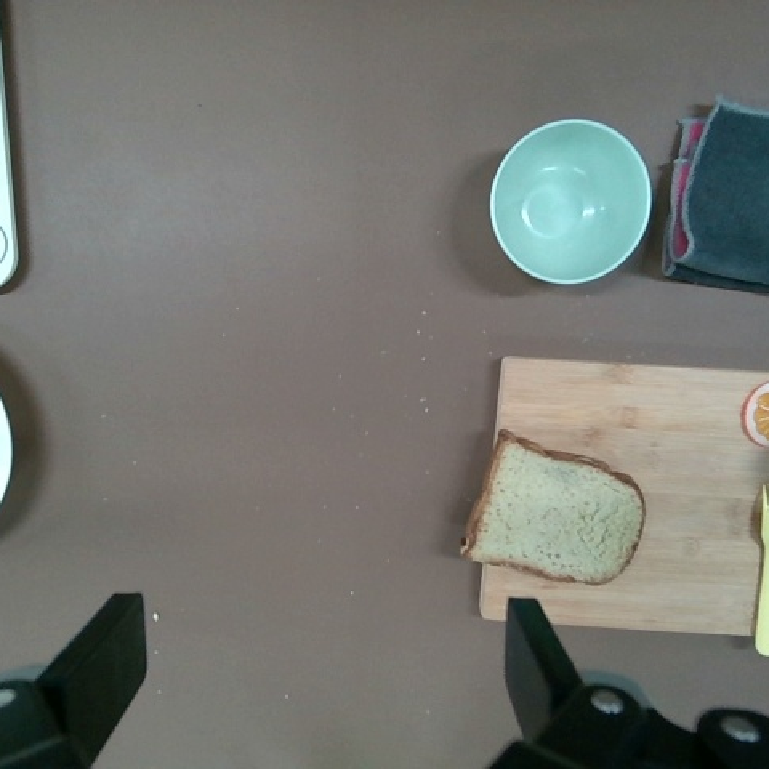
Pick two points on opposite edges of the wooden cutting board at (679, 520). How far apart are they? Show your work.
True size ≈ 23.8 cm
Edges: (673, 629), (688, 369)
Size in pixels = sqrt((688 - 673)^2 + (629 - 369)^2) = 260 px
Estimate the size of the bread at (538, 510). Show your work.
True size ≈ 14.0 cm
Edges: (482, 493), (638, 542)
Size in pixels = sqrt((638 - 482)^2 + (542 - 493)^2) = 164 px
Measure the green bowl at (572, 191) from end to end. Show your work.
True size ≈ 12.1 cm
Edges: (571, 119), (571, 282)
Size in pixels = 282 - 119 = 163 px
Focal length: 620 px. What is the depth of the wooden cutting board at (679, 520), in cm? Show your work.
Depth = focal length * true size / size in pixels = 620 * 23.8 / 260 = 56.8 cm
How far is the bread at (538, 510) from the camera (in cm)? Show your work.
Depth = focal length * true size / size in pixels = 620 * 14.0 / 164 = 52.9 cm
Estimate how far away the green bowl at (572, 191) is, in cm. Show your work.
Depth = focal length * true size / size in pixels = 620 * 12.1 / 163 = 46.0 cm
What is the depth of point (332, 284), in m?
0.532
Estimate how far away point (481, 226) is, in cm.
52.1
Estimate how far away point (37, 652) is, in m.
0.597
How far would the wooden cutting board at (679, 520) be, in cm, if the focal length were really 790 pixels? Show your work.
Depth = focal length * true size / size in pixels = 790 * 23.8 / 260 = 72.3 cm
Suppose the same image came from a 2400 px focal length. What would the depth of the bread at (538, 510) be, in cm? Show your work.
Depth = focal length * true size / size in pixels = 2400 * 14.0 / 164 = 204.9 cm
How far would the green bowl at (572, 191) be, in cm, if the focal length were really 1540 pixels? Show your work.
Depth = focal length * true size / size in pixels = 1540 * 12.1 / 163 = 114.3 cm
